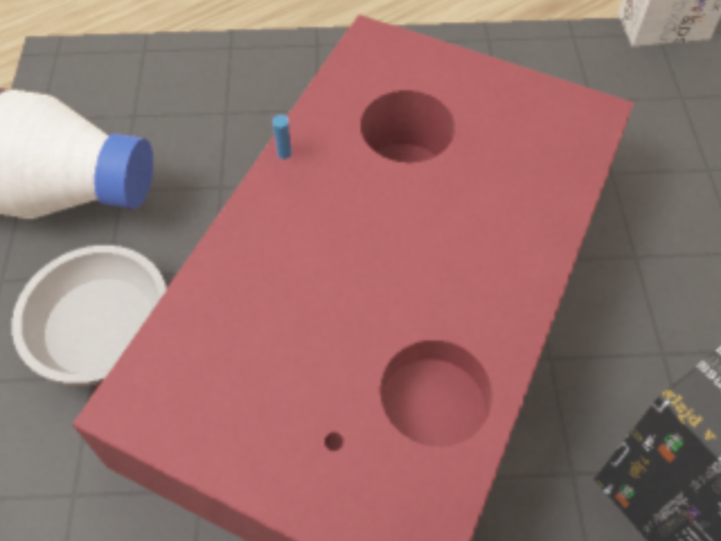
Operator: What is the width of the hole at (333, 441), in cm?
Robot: 0.6
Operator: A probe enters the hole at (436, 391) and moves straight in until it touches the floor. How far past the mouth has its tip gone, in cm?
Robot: 1.6
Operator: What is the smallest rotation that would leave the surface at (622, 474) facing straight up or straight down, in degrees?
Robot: 90
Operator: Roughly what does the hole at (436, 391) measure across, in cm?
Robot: 3.7
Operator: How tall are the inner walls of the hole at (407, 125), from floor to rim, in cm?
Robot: 3.6
